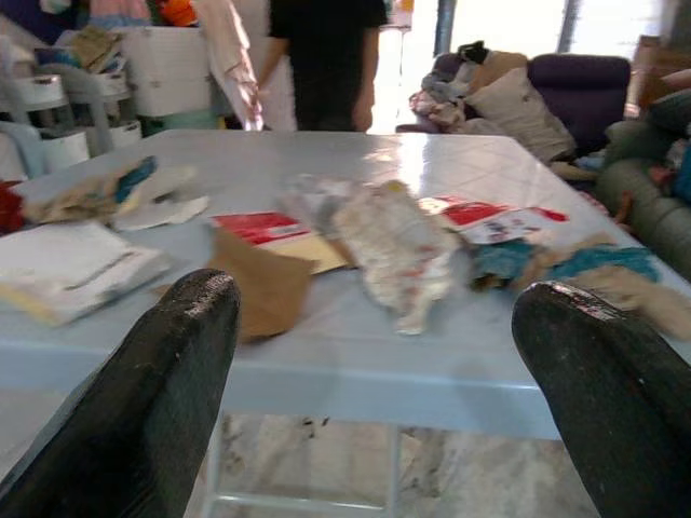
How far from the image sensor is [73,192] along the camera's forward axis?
1.554ft

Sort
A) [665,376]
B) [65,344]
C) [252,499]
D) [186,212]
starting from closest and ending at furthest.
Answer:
1. [665,376]
2. [65,344]
3. [186,212]
4. [252,499]

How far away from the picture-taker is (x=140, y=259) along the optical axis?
0.38 meters

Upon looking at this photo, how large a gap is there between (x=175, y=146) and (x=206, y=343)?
0.90m

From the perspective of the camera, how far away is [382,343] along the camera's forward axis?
0.30m

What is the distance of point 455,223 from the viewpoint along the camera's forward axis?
1.467 feet

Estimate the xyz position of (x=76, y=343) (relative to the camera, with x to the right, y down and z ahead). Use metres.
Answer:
(-0.185, 0.060, 0.293)

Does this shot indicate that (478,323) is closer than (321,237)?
Yes

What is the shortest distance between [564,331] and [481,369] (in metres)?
0.21

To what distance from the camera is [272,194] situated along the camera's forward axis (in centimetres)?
59.2

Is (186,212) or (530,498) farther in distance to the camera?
(530,498)

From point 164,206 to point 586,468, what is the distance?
1.763 ft

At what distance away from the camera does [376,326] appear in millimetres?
323

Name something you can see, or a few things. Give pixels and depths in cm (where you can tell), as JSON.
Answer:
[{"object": "wrapper", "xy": [393, 247], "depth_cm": 34.5}, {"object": "brown scrap", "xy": [259, 285]}]

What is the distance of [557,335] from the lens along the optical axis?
0.282ft

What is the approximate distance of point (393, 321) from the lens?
1.085 feet

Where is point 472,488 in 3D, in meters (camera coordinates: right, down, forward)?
(0.294, 0.559, 1.038)

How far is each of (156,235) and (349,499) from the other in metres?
0.82
